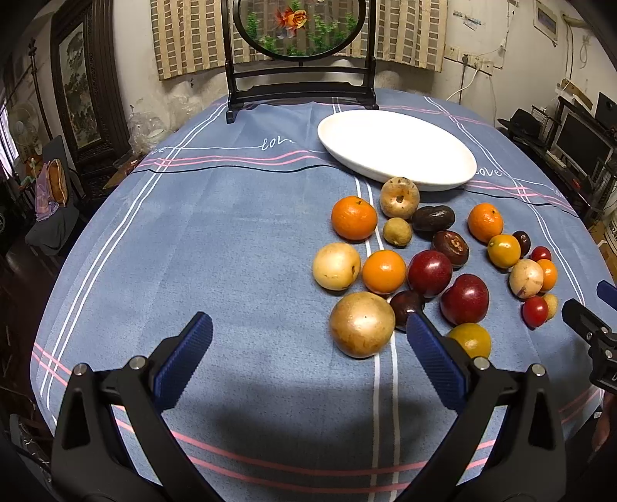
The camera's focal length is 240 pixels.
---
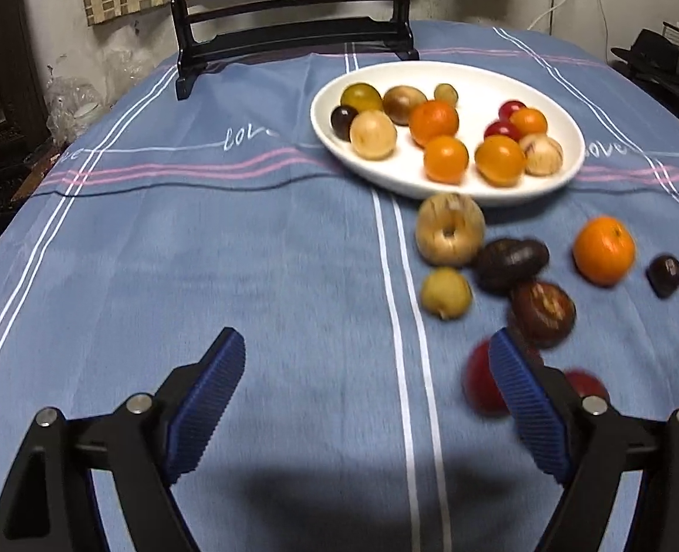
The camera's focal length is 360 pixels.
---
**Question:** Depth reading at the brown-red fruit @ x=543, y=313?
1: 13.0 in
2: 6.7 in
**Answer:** 2

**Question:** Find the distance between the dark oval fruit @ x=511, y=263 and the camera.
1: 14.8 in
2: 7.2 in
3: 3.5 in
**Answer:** 2

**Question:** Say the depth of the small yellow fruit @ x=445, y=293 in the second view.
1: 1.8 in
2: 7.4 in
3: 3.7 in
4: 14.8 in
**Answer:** 2

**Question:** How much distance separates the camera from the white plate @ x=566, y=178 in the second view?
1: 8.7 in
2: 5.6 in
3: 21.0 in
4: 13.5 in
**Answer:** 1

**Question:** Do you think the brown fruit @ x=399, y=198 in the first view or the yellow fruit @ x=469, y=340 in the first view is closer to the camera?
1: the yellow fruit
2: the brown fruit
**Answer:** 1

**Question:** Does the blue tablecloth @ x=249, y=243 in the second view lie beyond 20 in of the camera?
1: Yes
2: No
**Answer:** 2

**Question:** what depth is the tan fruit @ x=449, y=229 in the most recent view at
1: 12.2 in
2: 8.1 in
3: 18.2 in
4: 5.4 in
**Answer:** 2

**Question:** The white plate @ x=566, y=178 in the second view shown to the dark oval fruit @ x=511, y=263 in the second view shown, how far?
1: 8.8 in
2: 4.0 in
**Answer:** 2

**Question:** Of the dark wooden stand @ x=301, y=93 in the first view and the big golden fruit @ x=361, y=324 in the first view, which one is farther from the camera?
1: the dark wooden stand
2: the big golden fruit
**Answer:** 1

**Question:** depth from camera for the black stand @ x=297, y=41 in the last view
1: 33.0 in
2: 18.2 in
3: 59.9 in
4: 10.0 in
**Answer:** 2

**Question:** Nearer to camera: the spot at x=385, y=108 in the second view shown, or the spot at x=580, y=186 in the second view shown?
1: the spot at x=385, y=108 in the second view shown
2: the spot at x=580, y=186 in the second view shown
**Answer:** 2

